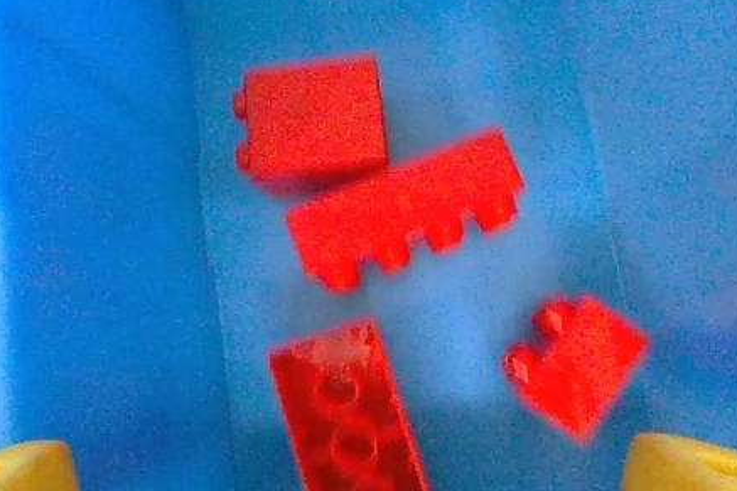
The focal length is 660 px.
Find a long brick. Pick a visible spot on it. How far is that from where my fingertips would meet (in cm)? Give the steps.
Where the fingertips would meet: pixel (352, 471), depth: about 9.3 cm
Long brick: pixel (355, 449), depth: about 17.6 cm
Ahead = object depth - fingertip depth = 17.6 - 9.3 = 8.3 cm
Right of the fingertips: about 0.2 cm
Down from the fingertips: about 2.5 cm
Distance = sqrt(ahead^2 + right^2 + down^2) = sqrt(8.3^2 + 0.2^2 + 2.5^2) = 8.7 cm
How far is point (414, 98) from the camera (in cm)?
21.4
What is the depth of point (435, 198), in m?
0.177
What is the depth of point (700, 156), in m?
0.144
